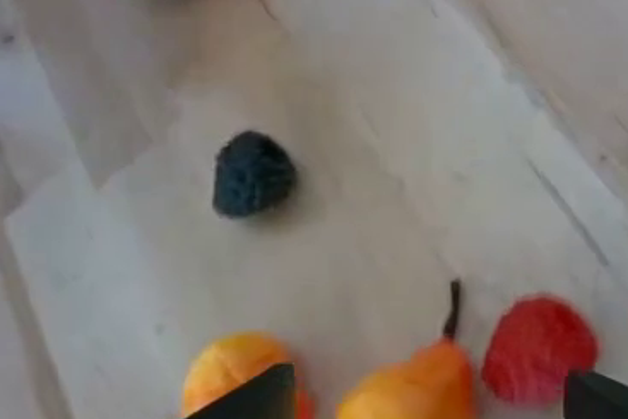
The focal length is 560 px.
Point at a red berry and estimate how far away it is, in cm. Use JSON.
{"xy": [538, 346], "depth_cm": 11.9}
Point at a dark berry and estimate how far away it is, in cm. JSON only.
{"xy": [250, 173], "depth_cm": 15.4}
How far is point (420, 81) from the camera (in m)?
0.16
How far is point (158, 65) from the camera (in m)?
0.20
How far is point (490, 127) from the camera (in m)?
0.15
